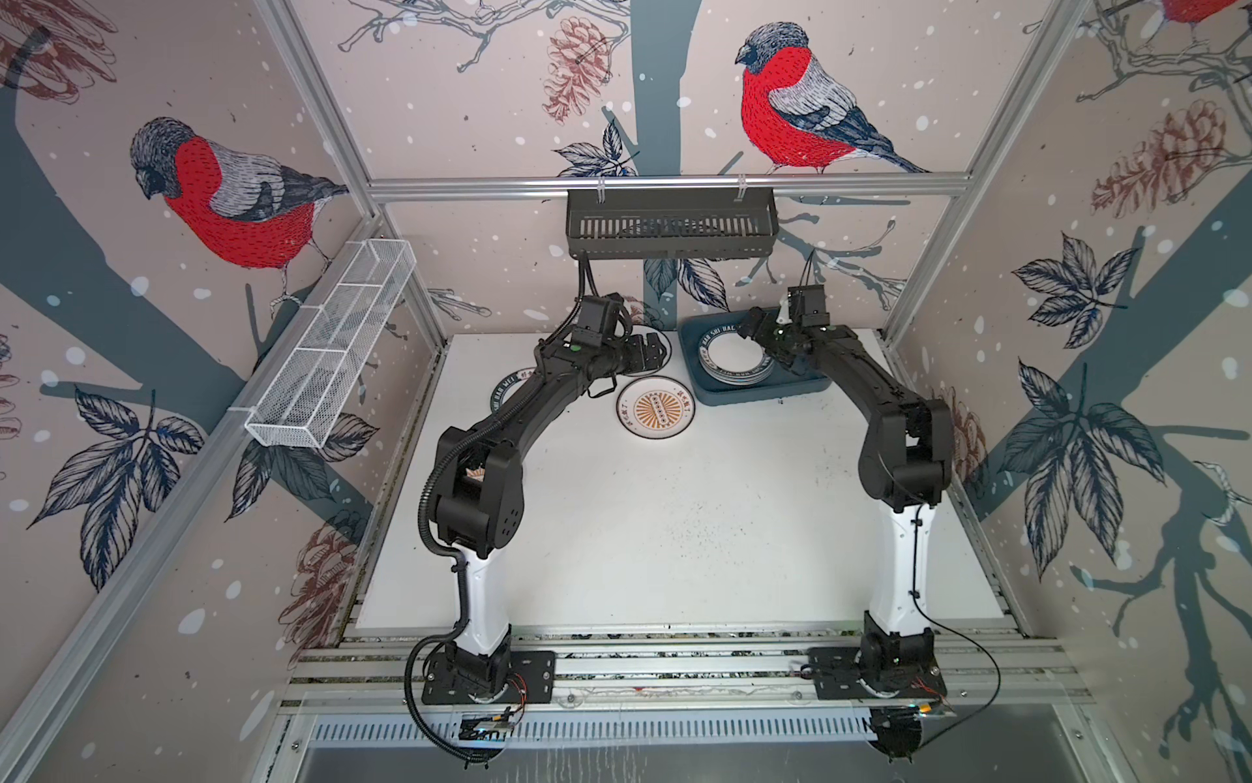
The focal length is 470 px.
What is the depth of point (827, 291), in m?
1.154
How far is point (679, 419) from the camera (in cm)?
105.4
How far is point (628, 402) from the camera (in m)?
1.085
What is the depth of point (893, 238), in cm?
105.7
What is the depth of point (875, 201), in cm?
99.4
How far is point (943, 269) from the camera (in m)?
1.068
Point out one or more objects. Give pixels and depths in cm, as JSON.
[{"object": "black hanging wire basket", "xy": [743, 222], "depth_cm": 95.1}, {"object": "teal plastic bin", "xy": [782, 382], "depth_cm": 107.9}, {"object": "orange sunburst plate back", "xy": [650, 407], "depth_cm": 107.9}]
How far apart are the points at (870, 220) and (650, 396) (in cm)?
61.6
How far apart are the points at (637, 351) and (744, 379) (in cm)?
36.3
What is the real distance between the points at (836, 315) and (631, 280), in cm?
52.9
